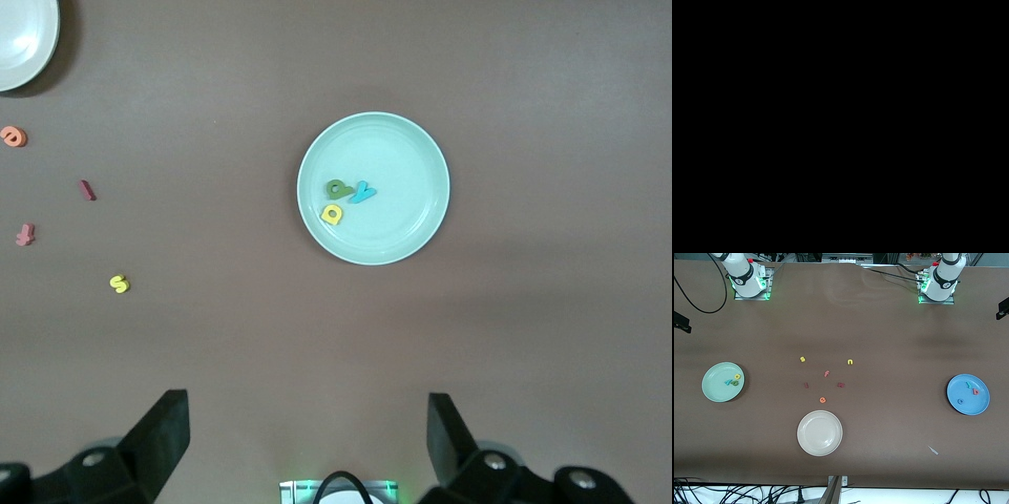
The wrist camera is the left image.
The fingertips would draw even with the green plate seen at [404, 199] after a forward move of 40.2 cm.
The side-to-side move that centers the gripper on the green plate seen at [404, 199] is 10.5 cm right.
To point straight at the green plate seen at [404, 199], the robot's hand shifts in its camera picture up.
